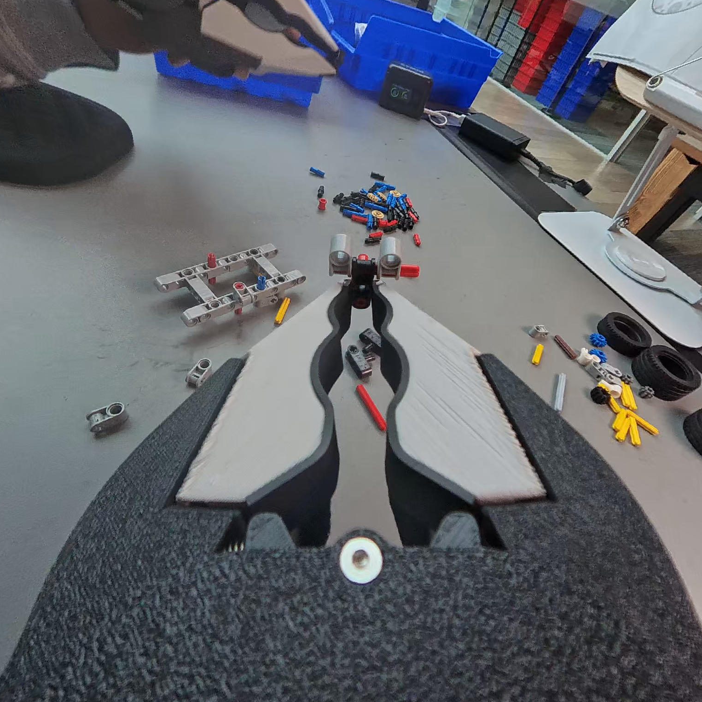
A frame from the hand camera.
With pixel (276, 14) as zero, what's the depth of the instruction-book stand at pixel (640, 267)? Answer in cm. No need to be exact.
=> 16 cm.
With pixel (520, 507) as zero, what's the depth of pixel (176, 124)? Answer in cm. No need to be exact.
=> 31 cm.
With the black box at pixel (403, 90) as zero, what's the depth of pixel (589, 177)? Answer in cm. No need to be exact.
=> 229 cm.
With pixel (108, 601) as zero, what's the depth of pixel (665, 245)? Answer in cm. No need to be exact.
=> 229 cm.
